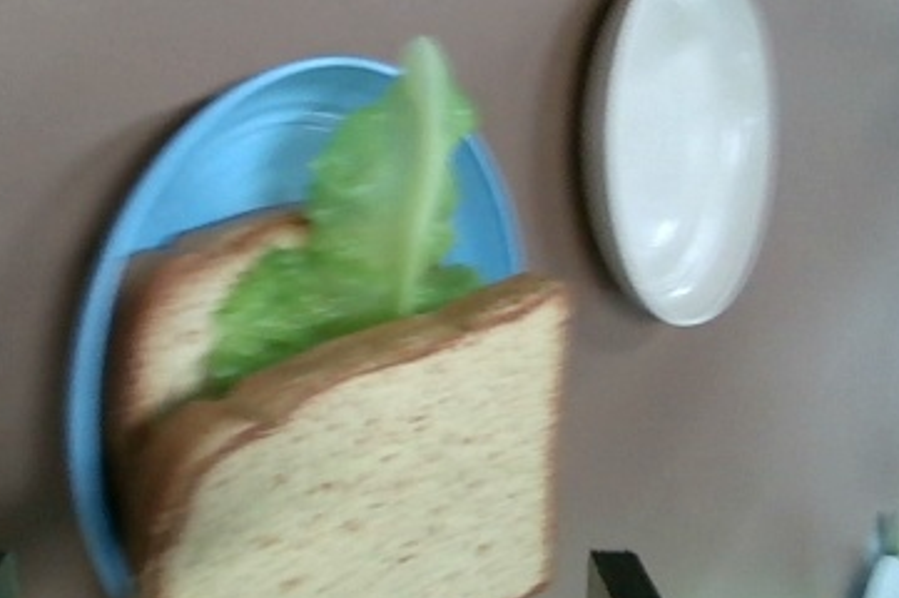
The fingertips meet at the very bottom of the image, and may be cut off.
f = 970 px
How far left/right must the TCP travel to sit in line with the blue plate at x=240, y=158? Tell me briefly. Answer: Something like 2.9 cm to the left.
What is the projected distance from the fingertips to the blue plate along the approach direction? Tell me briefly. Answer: About 14.3 cm.
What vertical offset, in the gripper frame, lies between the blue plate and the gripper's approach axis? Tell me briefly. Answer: 6.5 cm up relative to the gripper axis.
